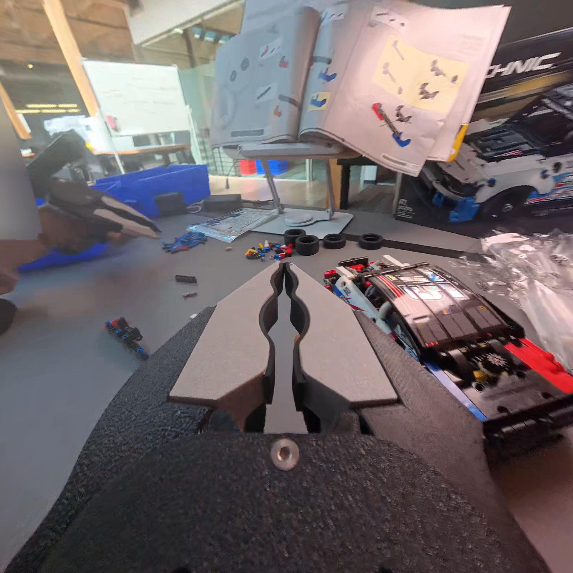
distance from the car model at (x=434, y=313) to the spot at (x=305, y=360) is roughly 16cm
Relative to the camera, the spot at (x=120, y=105) sits at a depth of 245cm.
The car model at (x=434, y=313) has a depth from the camera of 19cm.
The spot at (x=85, y=14) sits 432cm from the camera.
The distance from the camera to the spot at (x=305, y=360) is 8cm.
